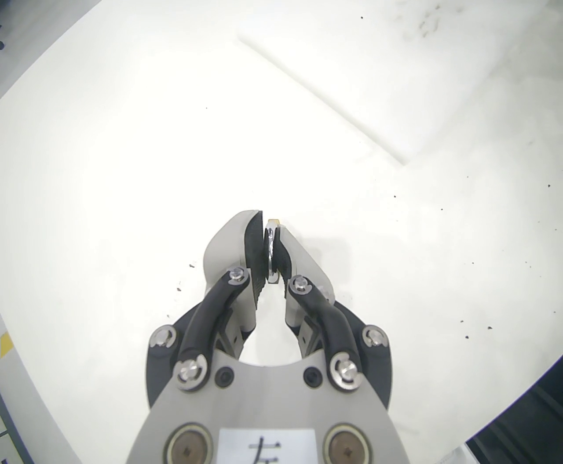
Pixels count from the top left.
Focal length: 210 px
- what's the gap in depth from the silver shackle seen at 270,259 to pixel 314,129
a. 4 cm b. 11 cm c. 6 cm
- c
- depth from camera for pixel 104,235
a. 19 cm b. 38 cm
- a
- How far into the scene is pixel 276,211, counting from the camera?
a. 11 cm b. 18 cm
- b
